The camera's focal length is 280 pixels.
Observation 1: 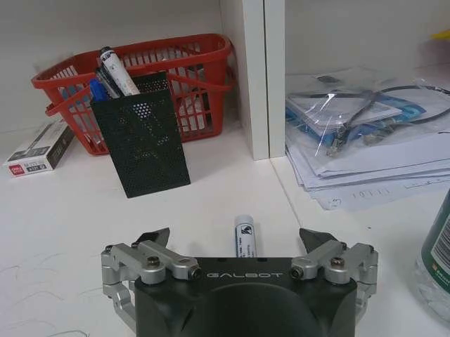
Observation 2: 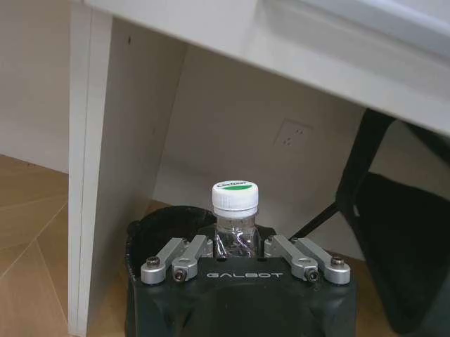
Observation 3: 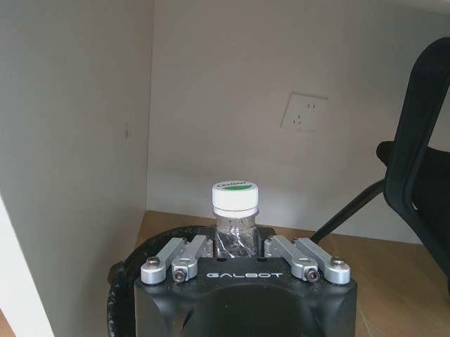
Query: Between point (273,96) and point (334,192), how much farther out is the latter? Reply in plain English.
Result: The camera's distance to point (334,192) is greater than its distance to point (273,96) by 0.116 m.
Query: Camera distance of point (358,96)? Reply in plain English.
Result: The camera sees point (358,96) at a depth of 0.557 m.
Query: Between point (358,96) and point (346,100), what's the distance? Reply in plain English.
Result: The distance of point (358,96) from point (346,100) is about 0.024 m.
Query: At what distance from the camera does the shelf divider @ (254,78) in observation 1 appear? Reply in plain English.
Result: The shelf divider @ (254,78) in observation 1 is at a depth of 0.278 m.
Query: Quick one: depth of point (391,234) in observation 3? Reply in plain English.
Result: The estimated depth of point (391,234) in observation 3 from the camera is 0.753 m.
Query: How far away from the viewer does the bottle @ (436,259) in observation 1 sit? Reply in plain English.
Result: Measured from the camera, the bottle @ (436,259) in observation 1 is 0.153 m away.
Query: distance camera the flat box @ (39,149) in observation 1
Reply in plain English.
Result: From where the picture was taken, the flat box @ (39,149) in observation 1 is about 0.383 m away.
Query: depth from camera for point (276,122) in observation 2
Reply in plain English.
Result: The distance between the lens and point (276,122) in observation 2 is 0.773 m.
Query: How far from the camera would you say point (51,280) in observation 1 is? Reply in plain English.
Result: The range from the camera to point (51,280) in observation 1 is 0.224 m.
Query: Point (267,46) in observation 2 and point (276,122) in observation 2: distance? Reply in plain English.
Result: The distance from point (267,46) in observation 2 to point (276,122) in observation 2 is 0.554 m.
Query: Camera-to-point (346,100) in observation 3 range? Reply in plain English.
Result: Measured from the camera, point (346,100) in observation 3 is 0.561 m away.
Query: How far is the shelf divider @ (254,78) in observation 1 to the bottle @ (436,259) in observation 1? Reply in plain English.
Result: As the crow flies, the shelf divider @ (254,78) in observation 1 to the bottle @ (436,259) in observation 1 is 0.209 m.
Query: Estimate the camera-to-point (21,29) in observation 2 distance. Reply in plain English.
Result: Relative to the camera, point (21,29) in observation 2 sits at a depth of 0.722 m.
